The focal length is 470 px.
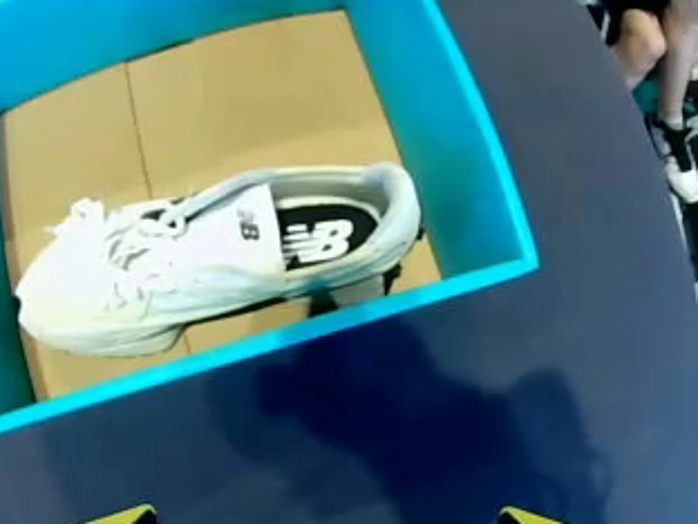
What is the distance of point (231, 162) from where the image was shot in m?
0.376

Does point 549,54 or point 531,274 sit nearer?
point 531,274

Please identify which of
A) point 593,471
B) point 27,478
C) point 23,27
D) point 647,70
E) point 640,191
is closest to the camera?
point 23,27

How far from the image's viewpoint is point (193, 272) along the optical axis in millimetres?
257

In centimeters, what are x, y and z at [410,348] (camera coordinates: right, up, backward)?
(5.0, -6.9, -37.4)

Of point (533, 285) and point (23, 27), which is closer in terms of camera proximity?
point (23, 27)

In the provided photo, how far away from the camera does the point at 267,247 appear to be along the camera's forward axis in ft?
0.855

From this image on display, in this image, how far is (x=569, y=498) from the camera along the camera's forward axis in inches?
14.67

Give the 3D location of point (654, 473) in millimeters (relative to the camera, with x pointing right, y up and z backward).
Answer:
(335, -209, -392)

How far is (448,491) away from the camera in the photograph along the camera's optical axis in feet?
1.172

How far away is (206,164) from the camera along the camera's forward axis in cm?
37.3

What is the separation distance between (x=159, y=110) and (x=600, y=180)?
0.428 m

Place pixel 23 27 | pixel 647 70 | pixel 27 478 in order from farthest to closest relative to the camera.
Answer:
pixel 647 70
pixel 27 478
pixel 23 27

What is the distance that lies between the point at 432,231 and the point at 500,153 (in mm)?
122

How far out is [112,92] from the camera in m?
0.372

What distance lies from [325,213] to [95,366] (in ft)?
0.709

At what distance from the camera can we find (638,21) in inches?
32.66

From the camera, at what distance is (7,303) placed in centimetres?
31.8

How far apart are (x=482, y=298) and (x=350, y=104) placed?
0.666 feet

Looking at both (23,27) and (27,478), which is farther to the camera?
(27,478)

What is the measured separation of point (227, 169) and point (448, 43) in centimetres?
20.1

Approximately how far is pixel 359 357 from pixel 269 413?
0.083m

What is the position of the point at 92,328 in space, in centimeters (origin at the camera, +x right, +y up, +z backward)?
(-16.8, -3.8, -27.6)
